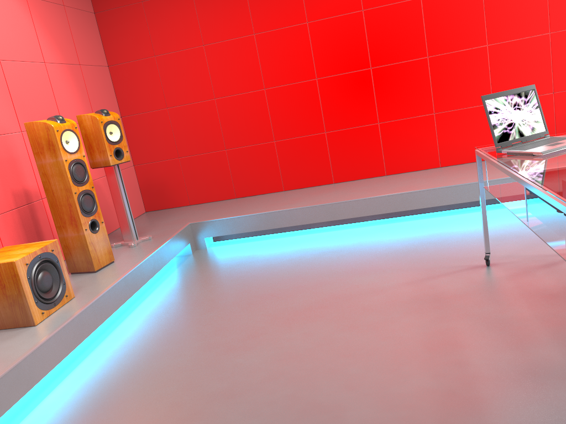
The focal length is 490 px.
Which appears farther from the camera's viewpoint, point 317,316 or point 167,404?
point 317,316

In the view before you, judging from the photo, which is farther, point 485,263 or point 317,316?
point 485,263

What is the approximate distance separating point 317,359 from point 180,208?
124 inches

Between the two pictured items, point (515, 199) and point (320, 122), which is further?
point (320, 122)

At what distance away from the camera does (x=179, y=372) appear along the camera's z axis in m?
2.30

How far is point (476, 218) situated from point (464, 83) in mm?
1353

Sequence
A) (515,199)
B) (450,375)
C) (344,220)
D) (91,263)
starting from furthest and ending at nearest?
1. (344,220)
2. (91,263)
3. (515,199)
4. (450,375)

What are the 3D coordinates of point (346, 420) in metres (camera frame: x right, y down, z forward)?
(0.23, 0.75, 1.75)

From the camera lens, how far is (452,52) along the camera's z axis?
4.29 metres

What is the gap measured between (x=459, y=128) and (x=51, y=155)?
133 inches

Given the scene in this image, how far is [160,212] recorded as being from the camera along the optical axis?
4.97 m

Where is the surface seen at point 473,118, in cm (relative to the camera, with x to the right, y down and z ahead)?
(171, -84, 440)

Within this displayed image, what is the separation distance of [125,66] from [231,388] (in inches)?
146

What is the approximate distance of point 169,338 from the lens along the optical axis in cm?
267

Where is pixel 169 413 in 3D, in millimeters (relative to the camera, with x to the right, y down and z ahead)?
(-460, 819, 1993)

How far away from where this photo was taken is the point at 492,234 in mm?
3308

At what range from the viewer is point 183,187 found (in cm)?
502

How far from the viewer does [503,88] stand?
430 cm

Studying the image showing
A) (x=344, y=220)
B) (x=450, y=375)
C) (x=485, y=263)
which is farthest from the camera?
(x=344, y=220)

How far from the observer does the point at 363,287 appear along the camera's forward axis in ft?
9.33

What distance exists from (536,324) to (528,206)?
0.51 meters

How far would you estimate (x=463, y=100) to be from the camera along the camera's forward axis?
14.3 ft

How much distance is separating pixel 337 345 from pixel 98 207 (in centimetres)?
198
